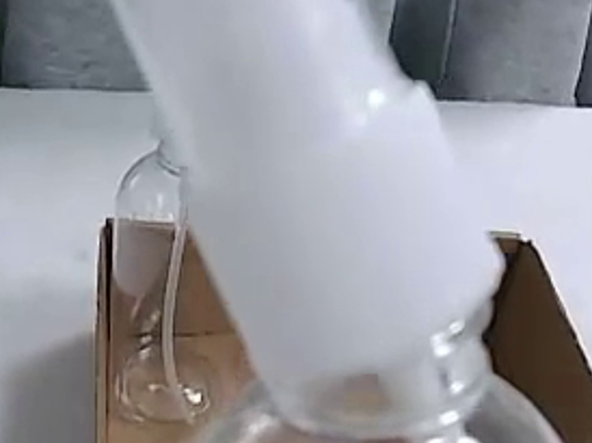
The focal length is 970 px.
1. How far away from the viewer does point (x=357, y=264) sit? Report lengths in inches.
3.1 inches.
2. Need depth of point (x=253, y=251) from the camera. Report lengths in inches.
3.2 inches.
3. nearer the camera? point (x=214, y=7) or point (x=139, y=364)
Point (x=214, y=7).
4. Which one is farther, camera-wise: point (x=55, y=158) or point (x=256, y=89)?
Point (x=55, y=158).
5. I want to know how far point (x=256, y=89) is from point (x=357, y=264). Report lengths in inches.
0.6 inches.
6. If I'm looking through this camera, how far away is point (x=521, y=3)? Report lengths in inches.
20.9 inches.
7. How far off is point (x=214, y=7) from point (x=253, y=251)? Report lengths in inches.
0.8 inches.
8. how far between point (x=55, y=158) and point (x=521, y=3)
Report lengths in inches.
10.2 inches.
